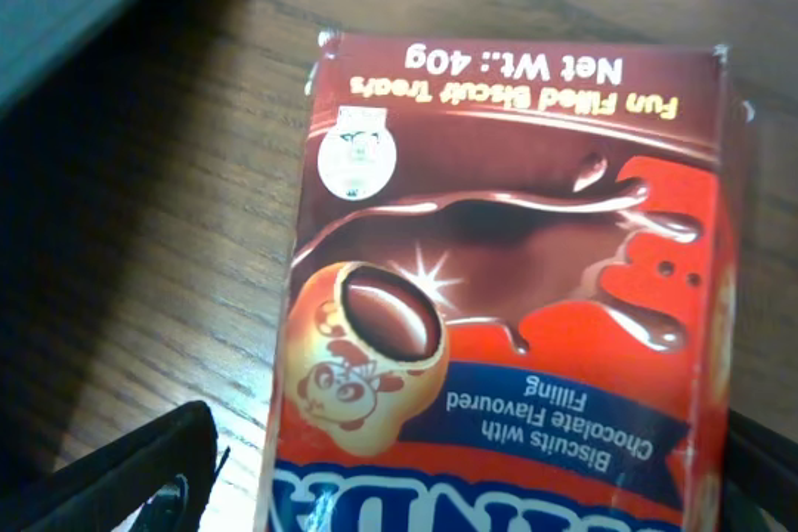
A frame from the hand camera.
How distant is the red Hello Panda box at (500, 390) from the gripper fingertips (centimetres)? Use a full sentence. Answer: Measured at the fingertips, my distance to the red Hello Panda box at (500, 390) is 3.7 cm.
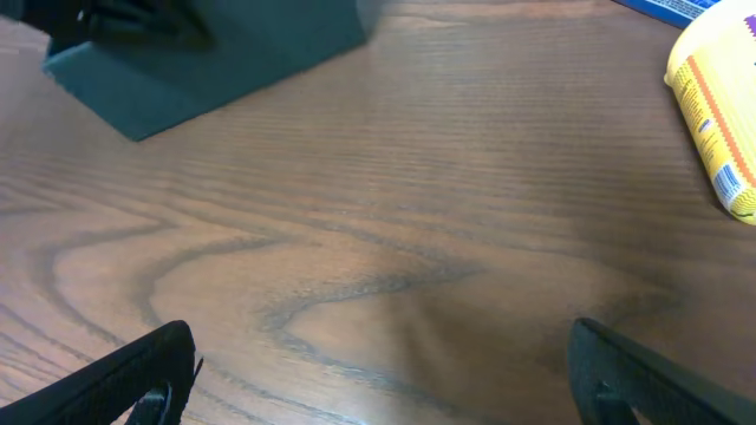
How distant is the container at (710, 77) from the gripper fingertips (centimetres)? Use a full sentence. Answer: Measured at the fingertips, my distance to the container at (710, 77) is 18.3 cm.
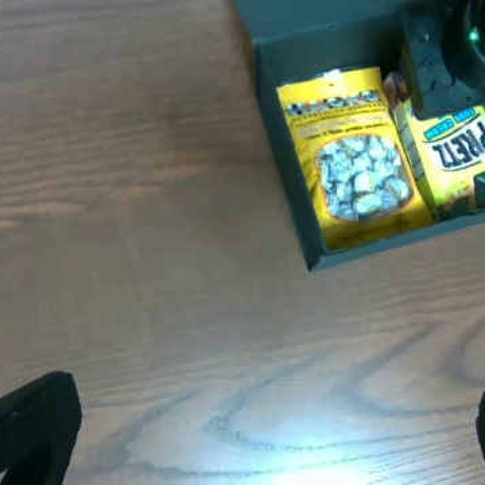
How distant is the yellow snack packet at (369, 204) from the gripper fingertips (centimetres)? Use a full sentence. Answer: Measured at the fingertips, my distance to the yellow snack packet at (369, 204) is 29.7 cm.
